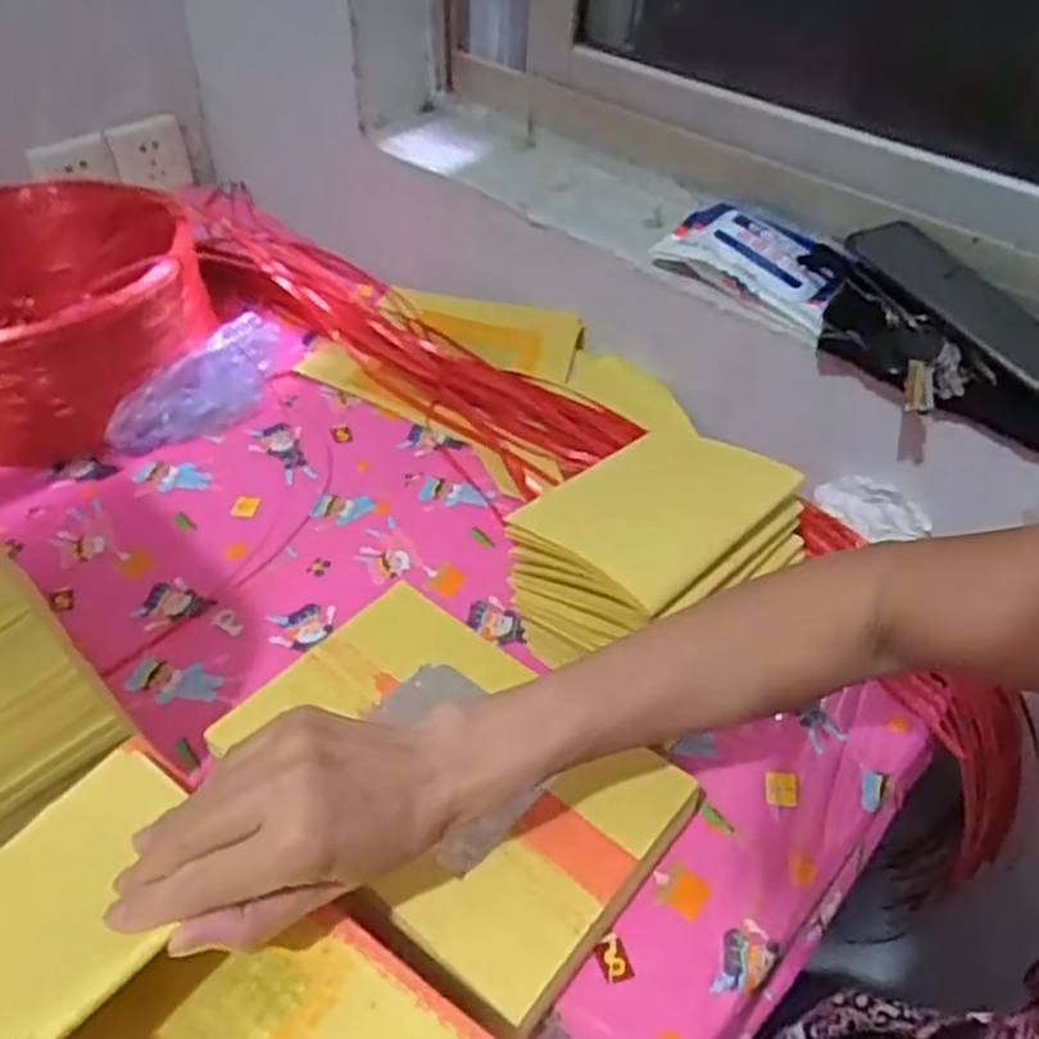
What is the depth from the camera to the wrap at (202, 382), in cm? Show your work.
Edges: (111, 448), (278, 326)
Actual size across the view ≈ 18.0 cm
Size in the image = sqrt((278 - 111)^2 + (448 - 326)^2) = 207 px
Focal length ≈ 860 px
Depth = focal length * actual size / size in the image = 860 * 18.0 / 207 = 74.8 cm
